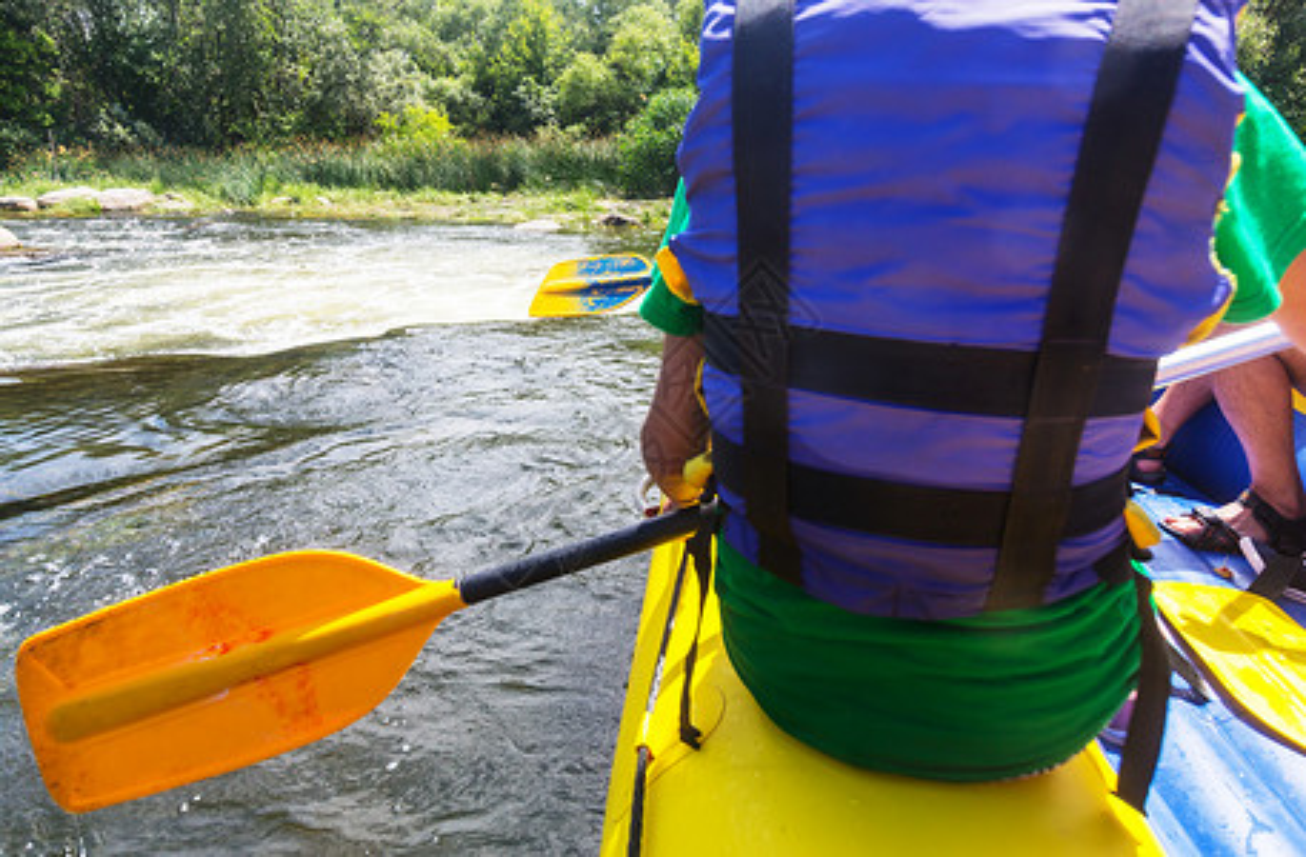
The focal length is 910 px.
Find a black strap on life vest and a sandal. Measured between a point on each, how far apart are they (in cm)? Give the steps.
Black strap on life vest: at (927, 369), depth ≈ 83.4 cm
Sandal: at (1207, 532), depth ≈ 179.1 cm
Gap across the image ≈ 87.8 cm
Depth gap = 179.1 - 83.4 = 95.7 cm
Total distance = √(gap across the image² + depth gap²) = √(87.8² + 95.7²) = 129.9 cm
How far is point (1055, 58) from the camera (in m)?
0.764
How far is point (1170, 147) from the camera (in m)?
0.764
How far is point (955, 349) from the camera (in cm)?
82.3
